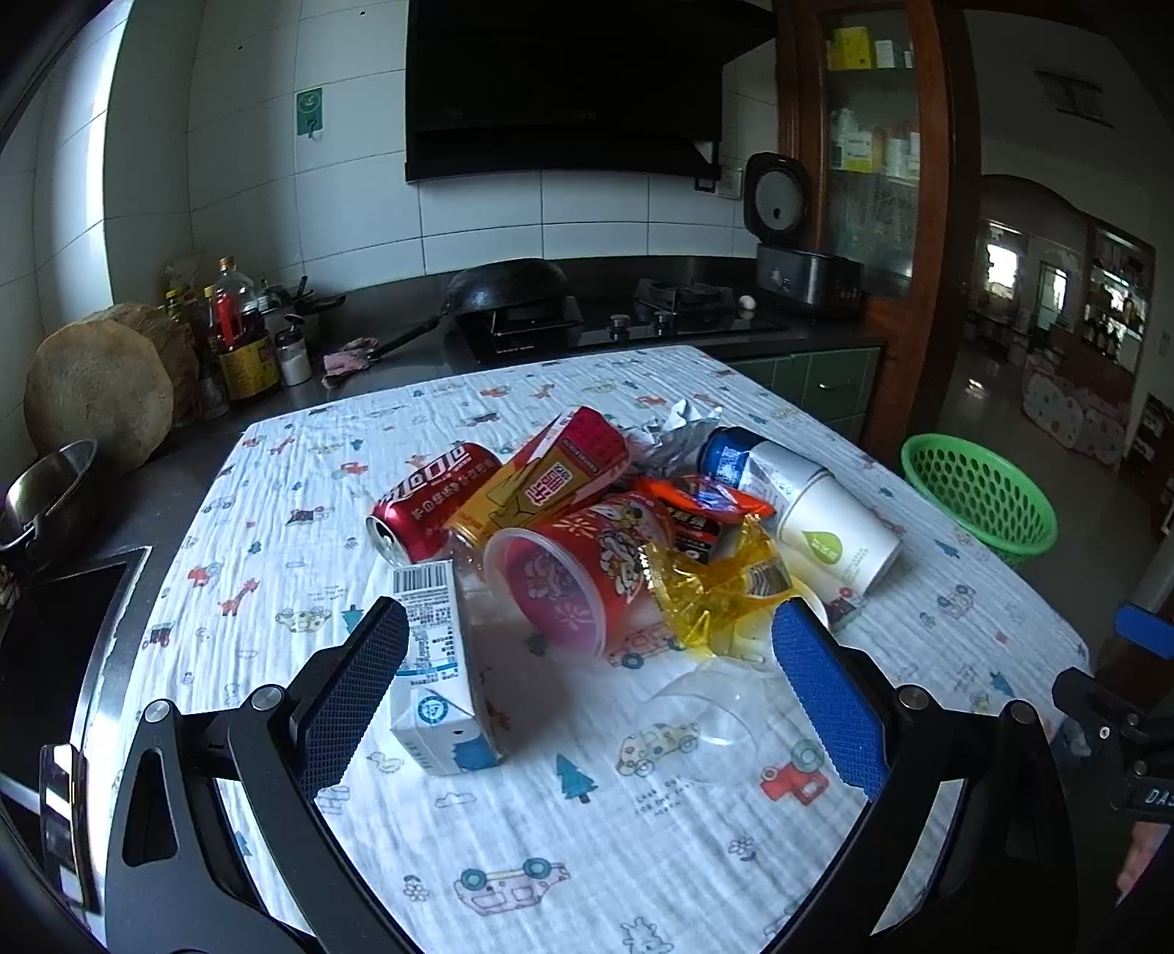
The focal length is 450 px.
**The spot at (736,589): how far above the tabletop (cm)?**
Its height is 6.5 centimetres.

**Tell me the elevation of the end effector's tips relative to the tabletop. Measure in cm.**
I'd estimate 14.2 centimetres.

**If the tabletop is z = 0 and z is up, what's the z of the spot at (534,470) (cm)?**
It's 7.9 centimetres up.

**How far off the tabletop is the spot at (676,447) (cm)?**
Its height is 5.7 centimetres.

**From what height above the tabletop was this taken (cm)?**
It's 24.1 centimetres up.

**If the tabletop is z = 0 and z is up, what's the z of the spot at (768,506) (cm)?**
It's 3.8 centimetres up.

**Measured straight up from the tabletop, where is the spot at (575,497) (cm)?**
Its height is 5.9 centimetres.

